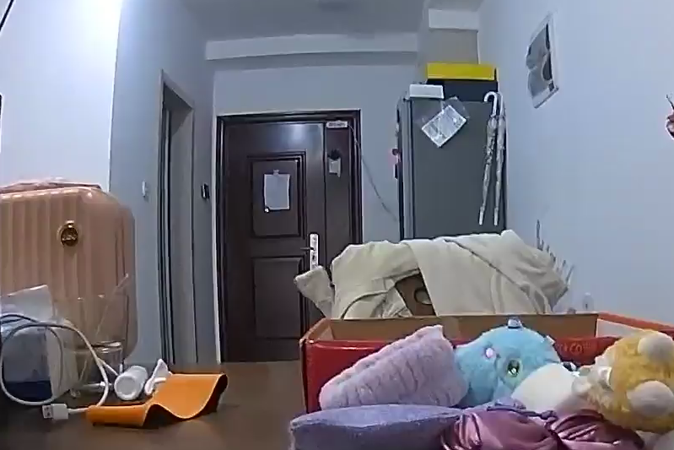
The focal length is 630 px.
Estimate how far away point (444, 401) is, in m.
0.44
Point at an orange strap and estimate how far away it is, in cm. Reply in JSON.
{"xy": [188, 395], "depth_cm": 56.3}
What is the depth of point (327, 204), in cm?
502.1
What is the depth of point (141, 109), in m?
3.16
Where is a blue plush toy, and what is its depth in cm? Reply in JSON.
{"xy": [497, 360], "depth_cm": 44.4}
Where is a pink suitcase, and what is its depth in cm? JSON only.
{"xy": [66, 239], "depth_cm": 66.9}
